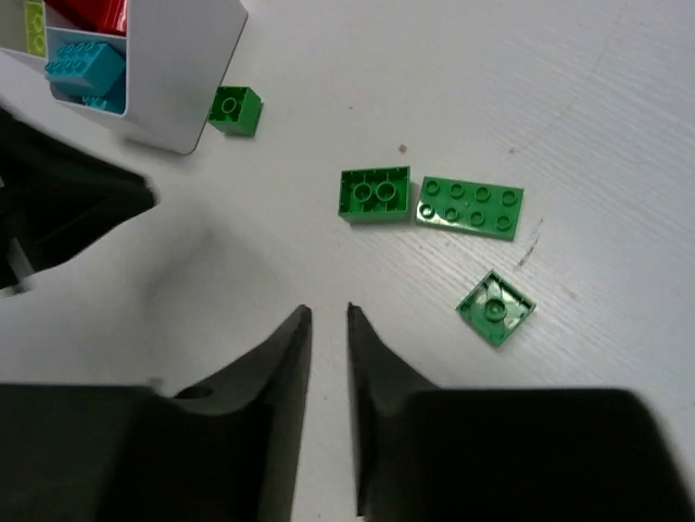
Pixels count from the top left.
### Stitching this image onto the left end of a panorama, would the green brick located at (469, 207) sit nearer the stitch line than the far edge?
yes

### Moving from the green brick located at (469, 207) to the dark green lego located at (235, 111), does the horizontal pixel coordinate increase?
no

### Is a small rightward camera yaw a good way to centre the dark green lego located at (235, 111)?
no

